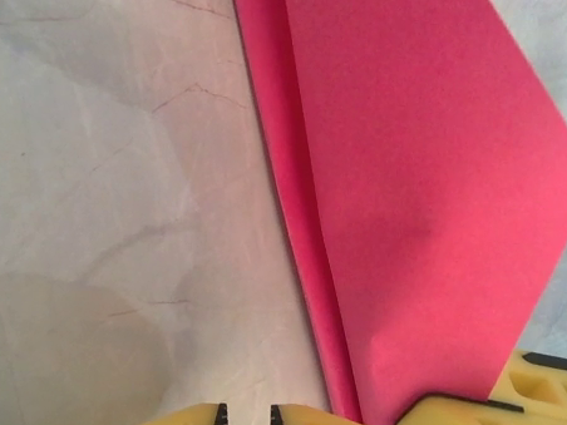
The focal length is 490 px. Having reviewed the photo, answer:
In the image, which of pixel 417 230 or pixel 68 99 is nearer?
pixel 68 99

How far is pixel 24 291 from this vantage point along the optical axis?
0.075m

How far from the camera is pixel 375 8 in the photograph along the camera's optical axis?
90mm

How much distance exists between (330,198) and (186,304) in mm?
37

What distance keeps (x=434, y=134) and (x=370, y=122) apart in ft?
0.039

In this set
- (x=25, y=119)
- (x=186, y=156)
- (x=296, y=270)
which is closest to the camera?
(x=25, y=119)

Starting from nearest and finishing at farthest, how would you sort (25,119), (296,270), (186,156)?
(25,119) → (186,156) → (296,270)

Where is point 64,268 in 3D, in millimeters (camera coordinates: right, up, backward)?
(-37, -9, -79)

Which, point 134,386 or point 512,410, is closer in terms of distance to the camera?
point 134,386

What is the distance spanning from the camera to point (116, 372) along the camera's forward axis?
0.286ft

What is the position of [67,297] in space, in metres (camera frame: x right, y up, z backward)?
(-0.037, -0.014, -0.080)

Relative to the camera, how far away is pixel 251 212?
4.20 inches

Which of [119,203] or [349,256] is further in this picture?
[349,256]

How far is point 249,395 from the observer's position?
0.111 metres

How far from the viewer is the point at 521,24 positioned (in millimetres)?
188

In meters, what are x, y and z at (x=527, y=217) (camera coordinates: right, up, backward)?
(0.044, -0.001, -0.092)

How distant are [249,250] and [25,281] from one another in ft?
0.153

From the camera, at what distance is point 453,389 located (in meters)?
0.110

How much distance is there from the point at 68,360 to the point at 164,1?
0.214 feet

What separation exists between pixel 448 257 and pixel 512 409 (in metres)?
0.043

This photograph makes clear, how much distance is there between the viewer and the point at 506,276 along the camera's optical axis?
9.6 centimetres

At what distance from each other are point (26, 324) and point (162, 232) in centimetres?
2.8

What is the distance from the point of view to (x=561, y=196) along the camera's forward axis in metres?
0.090
